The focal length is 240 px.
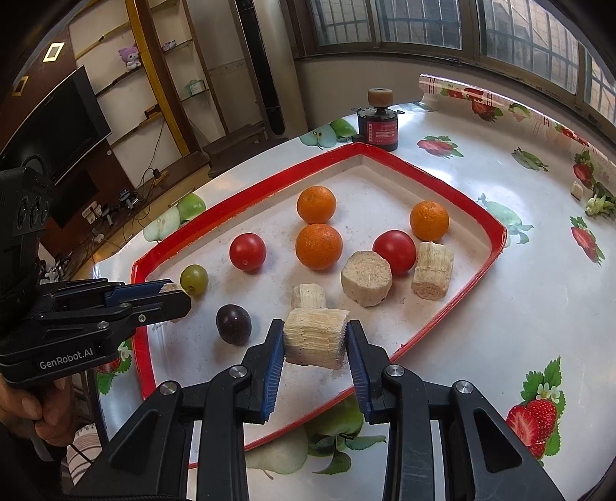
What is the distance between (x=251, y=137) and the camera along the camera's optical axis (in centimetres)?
127.5

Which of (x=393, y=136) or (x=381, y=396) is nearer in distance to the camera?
(x=381, y=396)

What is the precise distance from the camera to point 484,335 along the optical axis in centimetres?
13.2

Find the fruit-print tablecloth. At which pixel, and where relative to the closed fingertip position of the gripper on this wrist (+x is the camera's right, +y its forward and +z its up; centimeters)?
[501, 308], offset (14.4, 1.1, 0.3)

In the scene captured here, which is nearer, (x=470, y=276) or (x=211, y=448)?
(x=211, y=448)

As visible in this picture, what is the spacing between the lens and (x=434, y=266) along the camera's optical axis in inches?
5.72

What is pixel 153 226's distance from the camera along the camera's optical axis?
25.4 cm

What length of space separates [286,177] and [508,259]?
0.242 meters

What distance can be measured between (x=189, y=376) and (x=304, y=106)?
7.304ft

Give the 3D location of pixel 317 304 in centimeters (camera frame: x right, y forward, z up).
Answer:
(0.2, 14.7, -2.4)

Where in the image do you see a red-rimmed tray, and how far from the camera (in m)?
[496, 238], 0.155 m

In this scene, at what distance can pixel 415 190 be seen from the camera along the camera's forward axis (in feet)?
0.744

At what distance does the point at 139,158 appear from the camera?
4.545 ft

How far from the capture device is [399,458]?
0.136 feet

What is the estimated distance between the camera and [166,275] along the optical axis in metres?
0.218

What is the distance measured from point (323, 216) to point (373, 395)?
0.163m

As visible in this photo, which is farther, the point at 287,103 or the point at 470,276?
the point at 287,103

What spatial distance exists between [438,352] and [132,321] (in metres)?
0.191

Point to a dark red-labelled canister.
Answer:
[379,125]

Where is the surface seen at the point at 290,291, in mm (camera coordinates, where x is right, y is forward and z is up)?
(-18, 183, -20)

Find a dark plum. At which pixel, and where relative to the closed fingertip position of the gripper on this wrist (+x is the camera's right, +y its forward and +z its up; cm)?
(233, 324), offset (-5.4, 1.8, -0.2)
